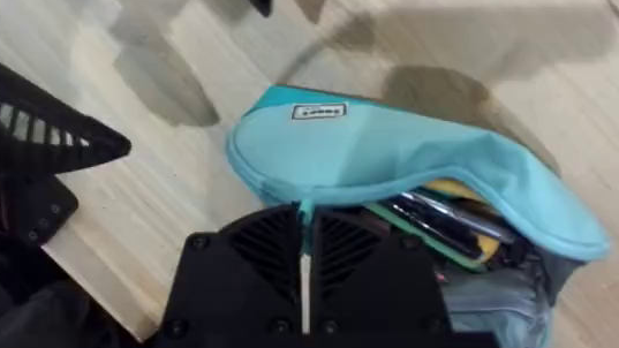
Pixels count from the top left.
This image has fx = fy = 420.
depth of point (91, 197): 35.8 centimeters
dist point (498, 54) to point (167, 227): 28.0 centimeters
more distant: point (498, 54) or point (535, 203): point (498, 54)
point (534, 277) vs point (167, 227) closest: point (534, 277)
